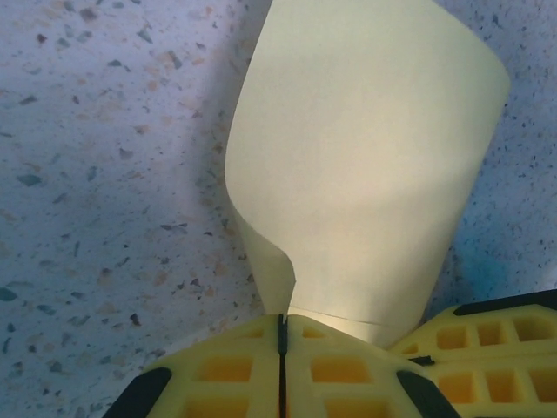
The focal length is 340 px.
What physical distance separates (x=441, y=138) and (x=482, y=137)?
0.03m

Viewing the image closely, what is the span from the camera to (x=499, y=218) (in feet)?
0.49

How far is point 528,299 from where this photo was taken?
114mm

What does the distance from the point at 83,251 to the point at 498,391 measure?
0.12 m

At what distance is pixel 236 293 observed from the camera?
0.10 meters

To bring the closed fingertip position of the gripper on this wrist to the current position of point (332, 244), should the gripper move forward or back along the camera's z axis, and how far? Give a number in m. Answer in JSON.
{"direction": "forward", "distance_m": 0.018}

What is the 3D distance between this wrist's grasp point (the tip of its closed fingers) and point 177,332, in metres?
0.03

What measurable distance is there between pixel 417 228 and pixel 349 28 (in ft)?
0.24

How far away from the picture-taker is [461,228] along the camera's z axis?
0.459 ft

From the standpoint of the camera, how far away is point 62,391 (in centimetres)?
8.3

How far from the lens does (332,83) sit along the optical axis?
10.5 centimetres

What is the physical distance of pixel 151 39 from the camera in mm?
85

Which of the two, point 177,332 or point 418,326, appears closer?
point 177,332

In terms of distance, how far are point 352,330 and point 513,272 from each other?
0.308 feet

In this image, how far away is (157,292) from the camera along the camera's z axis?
9.0 cm

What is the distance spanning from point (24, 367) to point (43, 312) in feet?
0.04

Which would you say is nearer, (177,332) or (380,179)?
(177,332)

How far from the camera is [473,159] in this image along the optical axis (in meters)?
0.14

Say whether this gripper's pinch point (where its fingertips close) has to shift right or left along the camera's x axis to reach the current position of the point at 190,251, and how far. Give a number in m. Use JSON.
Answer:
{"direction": "left", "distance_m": 0.026}

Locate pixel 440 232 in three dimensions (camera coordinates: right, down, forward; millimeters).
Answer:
(64, 9, 133)

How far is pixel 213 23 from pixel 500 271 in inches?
6.14

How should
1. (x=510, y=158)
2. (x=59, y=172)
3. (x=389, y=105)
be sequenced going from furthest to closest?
(x=510, y=158) > (x=389, y=105) > (x=59, y=172)

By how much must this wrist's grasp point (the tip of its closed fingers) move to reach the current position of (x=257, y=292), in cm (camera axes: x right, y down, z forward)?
(-0.8, -0.9, 1.0)

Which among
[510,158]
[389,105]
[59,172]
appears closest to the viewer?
[59,172]

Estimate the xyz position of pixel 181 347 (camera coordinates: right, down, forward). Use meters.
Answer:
(-0.027, 0.039, 0.094)

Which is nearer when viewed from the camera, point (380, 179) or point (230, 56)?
point (230, 56)

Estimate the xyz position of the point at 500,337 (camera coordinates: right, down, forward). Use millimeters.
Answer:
(73, 42, 109)
